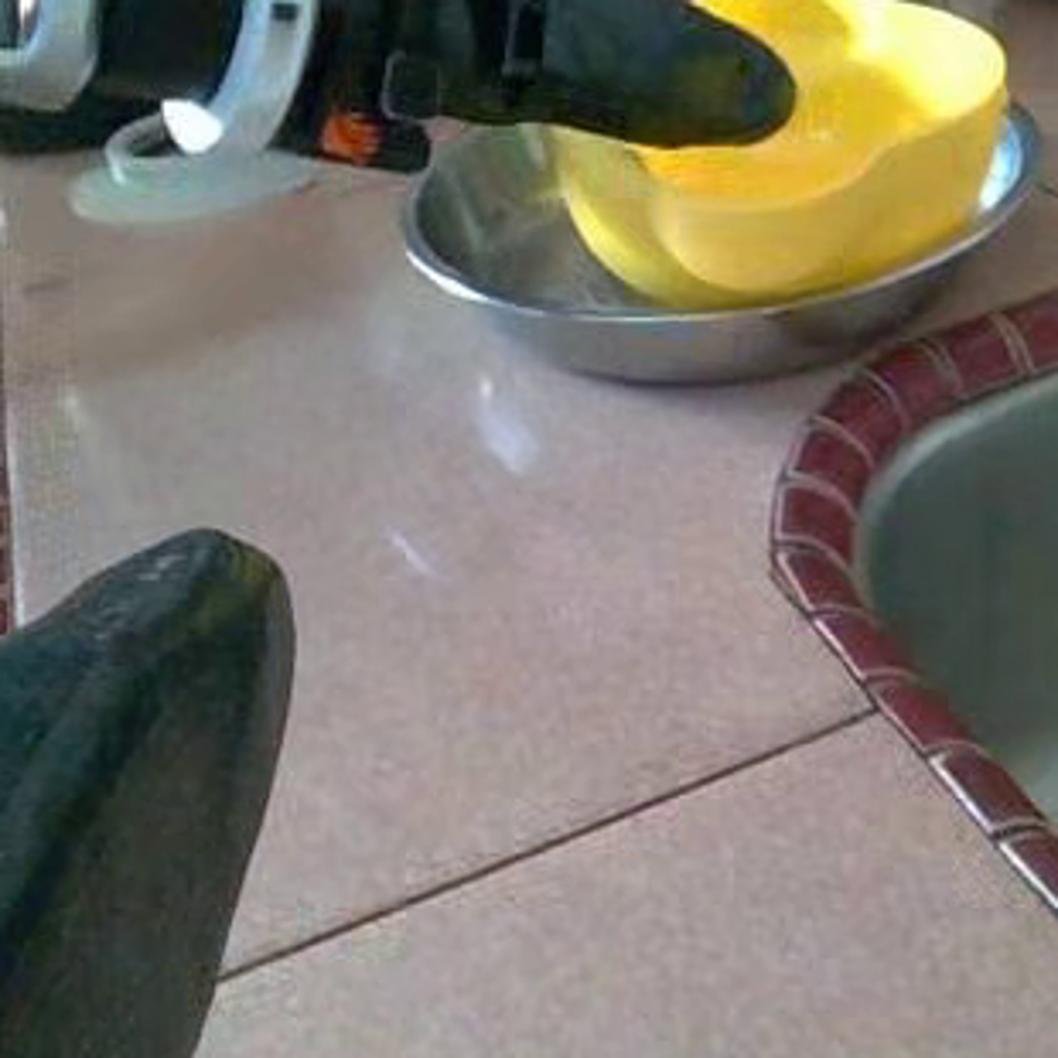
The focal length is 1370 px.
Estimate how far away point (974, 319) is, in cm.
33.3
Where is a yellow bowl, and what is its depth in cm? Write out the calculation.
Pixel: (865, 182)
Opposite edges: (562, 172), (1003, 98)
Span in the image = √((1003 − 562)² + (172 − 98)²) = 447 px
Physical span ≈ 10.1 cm
Depth = focal length × physical span / span in the image = 1370 × 10.1 / 447 = 31.0 cm
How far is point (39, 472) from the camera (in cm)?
33.9
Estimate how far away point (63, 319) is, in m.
0.411
